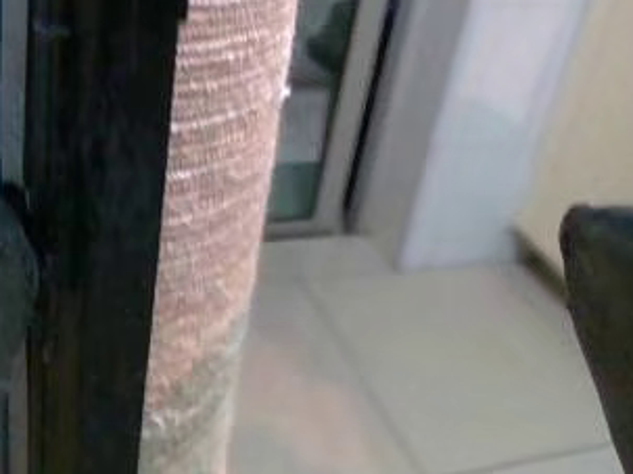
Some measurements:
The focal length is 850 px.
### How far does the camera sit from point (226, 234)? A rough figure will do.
11 centimetres

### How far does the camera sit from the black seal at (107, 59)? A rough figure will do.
8 centimetres

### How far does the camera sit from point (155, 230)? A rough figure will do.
10 centimetres

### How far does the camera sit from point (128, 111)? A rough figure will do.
9 centimetres

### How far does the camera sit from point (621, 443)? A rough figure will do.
9 centimetres

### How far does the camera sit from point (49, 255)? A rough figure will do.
10 centimetres

